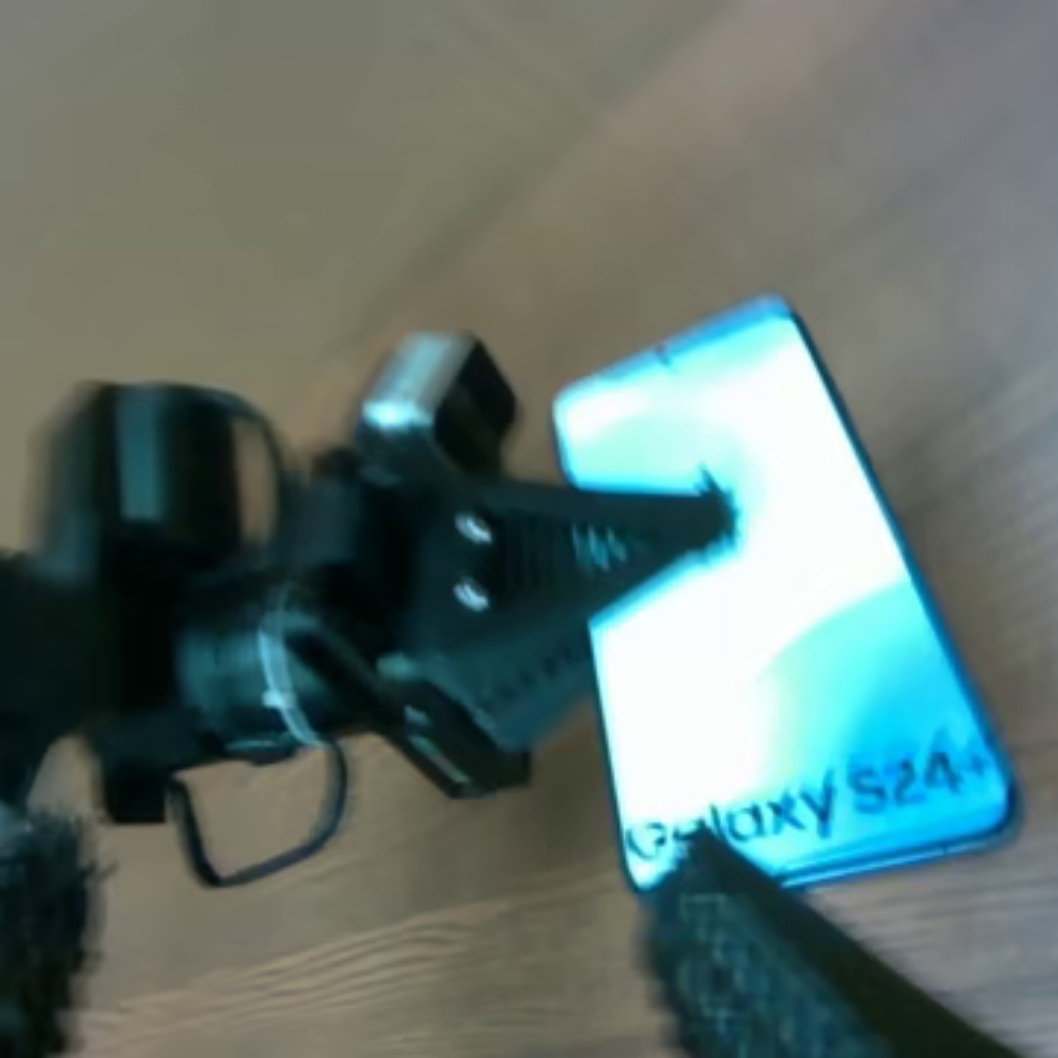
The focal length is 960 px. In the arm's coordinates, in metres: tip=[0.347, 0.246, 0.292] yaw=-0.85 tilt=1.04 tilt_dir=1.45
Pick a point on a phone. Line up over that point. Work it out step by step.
Phone: at (803, 745)
Spot straight below the gripper: (910, 839)
Gap right in the image ≈ -0.020 m
Gap up in the image ≈ 0.017 m
Image right, in the arm's axes = (cos(yaw), sin(yaw)) = (cos(-0.85), sin(-0.85)) = (0.660, -0.751)
Image up, in the arm's axes = (-sin(yaw), cos(yaw)) = (0.751, 0.660)
Move = gap right × image right + gap up × image up = -0.020 × (0.660, -0.751) + 0.017 × (0.751, 0.660) = (0.000, 0.026) m
New position = tip + move = (0.347, 0.246) + (0.000, 0.026) = (0.347, 0.272) m
Length of the move = √(0.000² + 0.026²) = 0.026 m
Lined up to begin with (within 0.02 m)? 0.026 ≥ 0.02, so no
